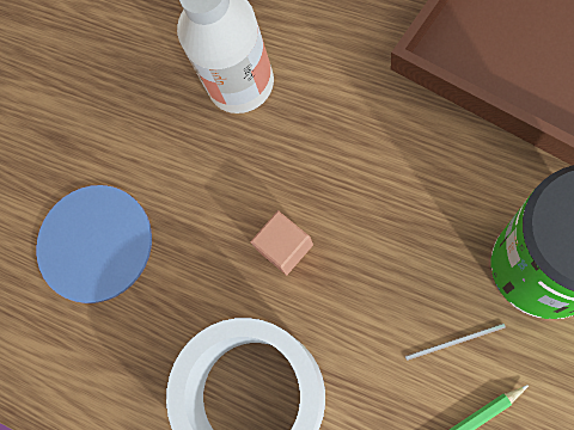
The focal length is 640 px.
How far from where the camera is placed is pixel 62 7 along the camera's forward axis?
569 mm

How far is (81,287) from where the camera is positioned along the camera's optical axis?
49.0cm

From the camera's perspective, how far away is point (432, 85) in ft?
1.613

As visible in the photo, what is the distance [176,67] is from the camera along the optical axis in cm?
53.7

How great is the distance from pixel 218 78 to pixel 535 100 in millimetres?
233

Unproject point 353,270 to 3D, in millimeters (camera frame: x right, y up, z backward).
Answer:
(48, -41, -471)

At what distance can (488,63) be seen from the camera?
497 mm

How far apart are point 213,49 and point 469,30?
206 mm

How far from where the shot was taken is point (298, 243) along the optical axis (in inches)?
17.73

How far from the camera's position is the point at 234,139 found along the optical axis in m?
0.512

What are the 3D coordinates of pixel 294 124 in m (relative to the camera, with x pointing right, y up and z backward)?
(0.006, 0.071, -0.508)

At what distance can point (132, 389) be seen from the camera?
1.534 feet

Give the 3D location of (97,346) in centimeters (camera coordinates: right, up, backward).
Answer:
(-14.4, -10.0, -48.0)

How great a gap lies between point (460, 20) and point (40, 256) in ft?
1.241

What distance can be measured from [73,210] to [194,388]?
0.179m

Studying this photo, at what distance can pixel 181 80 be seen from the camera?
0.533 meters
